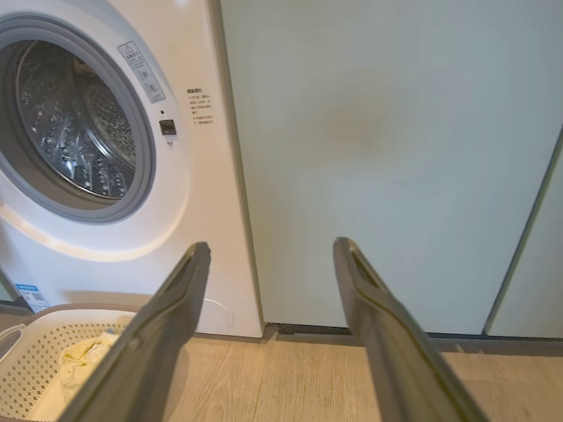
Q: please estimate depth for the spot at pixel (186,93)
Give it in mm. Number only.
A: 393
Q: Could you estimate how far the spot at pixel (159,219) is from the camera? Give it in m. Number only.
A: 0.531
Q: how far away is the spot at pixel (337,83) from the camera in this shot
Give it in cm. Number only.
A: 36.9
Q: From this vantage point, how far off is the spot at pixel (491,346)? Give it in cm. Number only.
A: 61.0
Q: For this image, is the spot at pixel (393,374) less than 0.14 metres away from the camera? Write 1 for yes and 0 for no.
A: 1
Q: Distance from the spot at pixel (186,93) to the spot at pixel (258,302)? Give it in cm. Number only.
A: 39.8
